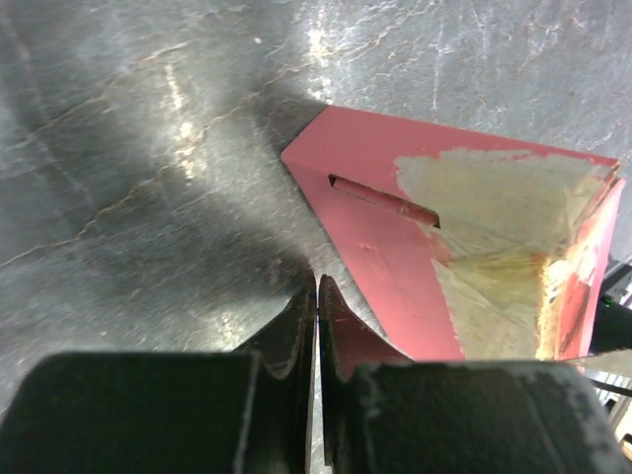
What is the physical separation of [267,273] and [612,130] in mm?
278

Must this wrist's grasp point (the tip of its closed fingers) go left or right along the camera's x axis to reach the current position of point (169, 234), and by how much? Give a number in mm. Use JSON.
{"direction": "left", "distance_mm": 41}

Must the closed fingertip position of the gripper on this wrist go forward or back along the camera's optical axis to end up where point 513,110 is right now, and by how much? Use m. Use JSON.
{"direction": "forward", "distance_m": 0.038}

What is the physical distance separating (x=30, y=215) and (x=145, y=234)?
0.085 feet

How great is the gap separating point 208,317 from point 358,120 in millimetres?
80

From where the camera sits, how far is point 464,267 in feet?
0.284

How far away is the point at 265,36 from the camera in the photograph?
10.2 centimetres

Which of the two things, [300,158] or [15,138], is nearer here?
[15,138]

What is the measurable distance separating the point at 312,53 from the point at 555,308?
91 millimetres

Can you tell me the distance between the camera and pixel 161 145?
0.323ft

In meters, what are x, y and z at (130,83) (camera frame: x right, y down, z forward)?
(-0.044, -0.036, 0.089)

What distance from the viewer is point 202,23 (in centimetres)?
9.2

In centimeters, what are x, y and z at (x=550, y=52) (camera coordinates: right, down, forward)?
(11.1, -9.0, 18.5)

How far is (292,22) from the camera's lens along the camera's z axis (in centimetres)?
10.5

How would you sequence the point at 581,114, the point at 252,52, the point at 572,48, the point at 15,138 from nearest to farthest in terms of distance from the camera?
the point at 15,138 → the point at 252,52 → the point at 572,48 → the point at 581,114

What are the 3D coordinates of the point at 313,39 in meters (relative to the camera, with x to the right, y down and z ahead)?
(-0.002, -0.057, 0.111)

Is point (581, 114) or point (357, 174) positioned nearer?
point (357, 174)

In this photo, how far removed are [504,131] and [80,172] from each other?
0.594 ft

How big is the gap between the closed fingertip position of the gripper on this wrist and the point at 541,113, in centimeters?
15.7

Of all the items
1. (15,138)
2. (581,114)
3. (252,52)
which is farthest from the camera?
(581,114)

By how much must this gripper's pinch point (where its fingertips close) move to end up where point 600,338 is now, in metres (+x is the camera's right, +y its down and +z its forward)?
(0.295, 0.086, 0.253)

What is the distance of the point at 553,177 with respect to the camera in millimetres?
72

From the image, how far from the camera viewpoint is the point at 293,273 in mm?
144

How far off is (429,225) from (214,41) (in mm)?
69

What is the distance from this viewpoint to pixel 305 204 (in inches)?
5.29

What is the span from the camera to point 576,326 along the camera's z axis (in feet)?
0.308

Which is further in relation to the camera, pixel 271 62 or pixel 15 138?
pixel 271 62
